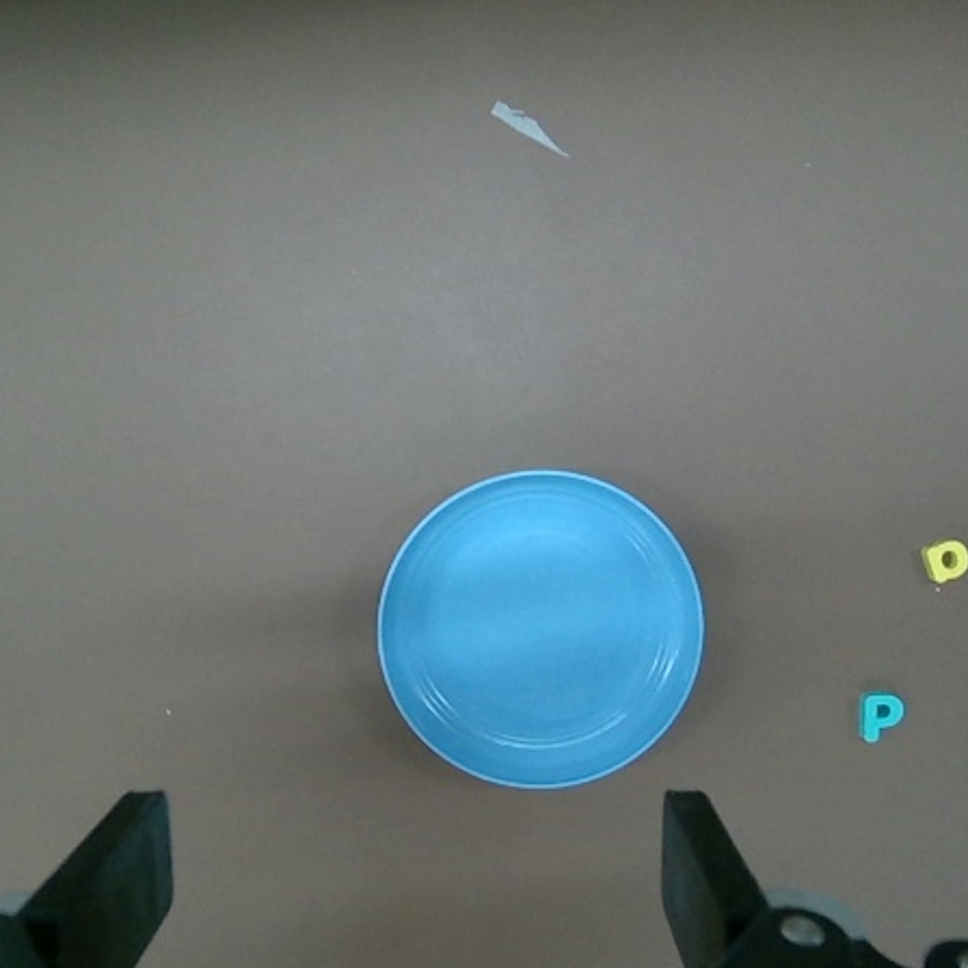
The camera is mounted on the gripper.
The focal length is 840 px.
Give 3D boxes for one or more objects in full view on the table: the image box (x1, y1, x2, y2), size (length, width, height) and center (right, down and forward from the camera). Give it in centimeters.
- blue plate: [378, 471, 704, 789]; [19.2, 19.0, 2.1]; [3.4, 9.0, 52.0] cm

